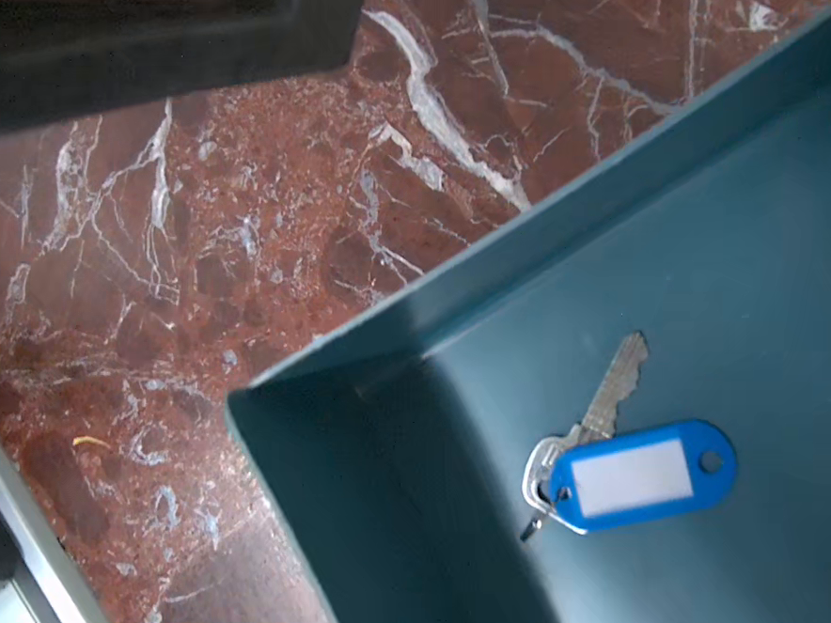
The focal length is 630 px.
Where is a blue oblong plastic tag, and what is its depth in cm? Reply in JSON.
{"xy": [654, 474], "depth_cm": 16.9}
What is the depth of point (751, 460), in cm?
16.5
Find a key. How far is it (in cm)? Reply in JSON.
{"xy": [617, 387], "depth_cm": 17.2}
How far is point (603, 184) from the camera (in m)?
0.132
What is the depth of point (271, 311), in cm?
26.0
